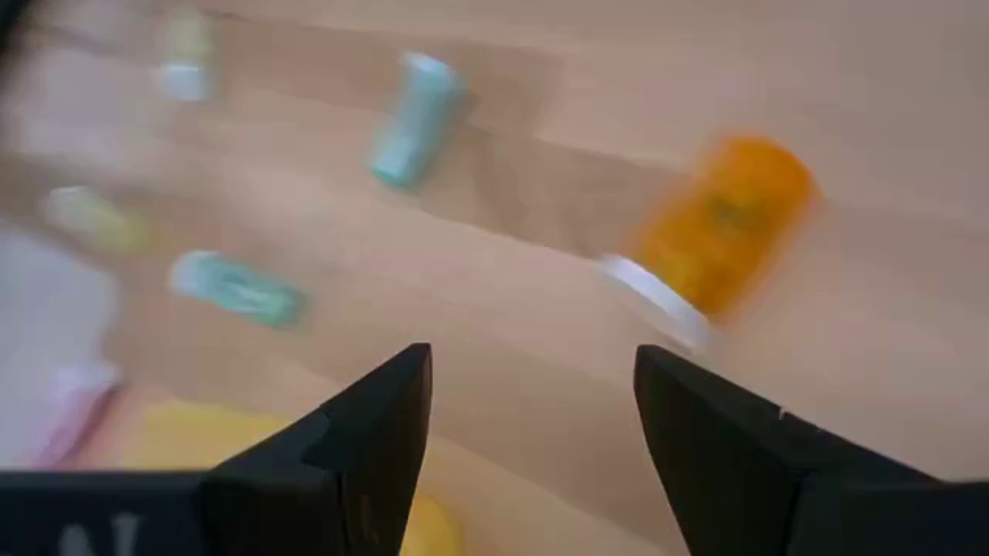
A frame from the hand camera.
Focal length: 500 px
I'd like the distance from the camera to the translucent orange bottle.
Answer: Roughly 18.2 cm.
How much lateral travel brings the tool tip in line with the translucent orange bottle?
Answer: Roughly 6.5 cm to the right.
